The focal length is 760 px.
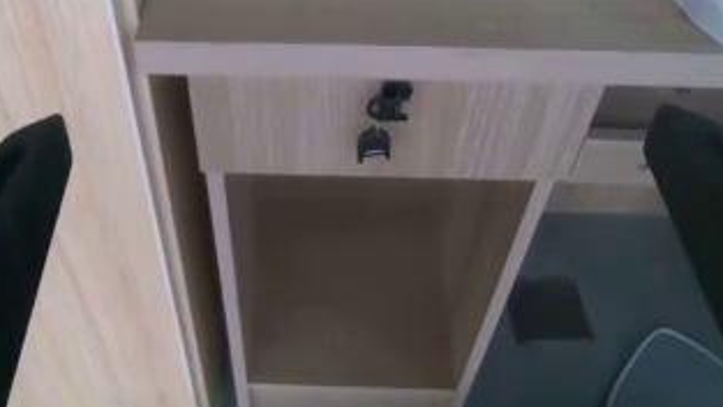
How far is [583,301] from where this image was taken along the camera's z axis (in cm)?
119.9

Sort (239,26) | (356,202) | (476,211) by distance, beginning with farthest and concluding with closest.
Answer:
(356,202) → (476,211) → (239,26)

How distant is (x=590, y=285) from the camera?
3.984 ft

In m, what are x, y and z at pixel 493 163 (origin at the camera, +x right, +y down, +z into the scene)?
(0.099, -0.031, 0.594)

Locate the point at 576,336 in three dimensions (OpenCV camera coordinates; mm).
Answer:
(310, 194, 1160)

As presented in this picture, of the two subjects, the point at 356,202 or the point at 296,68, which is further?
the point at 356,202

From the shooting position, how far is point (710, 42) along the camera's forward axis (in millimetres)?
504

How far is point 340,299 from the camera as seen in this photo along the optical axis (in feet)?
3.411

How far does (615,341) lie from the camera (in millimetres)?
1167

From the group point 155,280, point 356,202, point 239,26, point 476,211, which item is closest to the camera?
point 239,26

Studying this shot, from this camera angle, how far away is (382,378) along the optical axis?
0.984 m

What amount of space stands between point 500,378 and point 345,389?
0.262 m

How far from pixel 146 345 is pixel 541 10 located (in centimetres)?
53.0

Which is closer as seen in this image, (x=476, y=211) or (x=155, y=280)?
(x=155, y=280)

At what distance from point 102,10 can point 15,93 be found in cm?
10.6

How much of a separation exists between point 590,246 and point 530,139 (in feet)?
2.379

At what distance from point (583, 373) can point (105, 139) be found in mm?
831

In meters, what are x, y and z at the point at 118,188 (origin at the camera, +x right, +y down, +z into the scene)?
(-0.192, -0.011, 0.584)

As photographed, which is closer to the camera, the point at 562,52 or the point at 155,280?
the point at 562,52

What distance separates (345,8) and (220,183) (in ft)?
0.639

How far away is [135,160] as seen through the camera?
559mm

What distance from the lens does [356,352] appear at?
100.0cm

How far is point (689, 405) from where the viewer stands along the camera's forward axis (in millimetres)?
1123
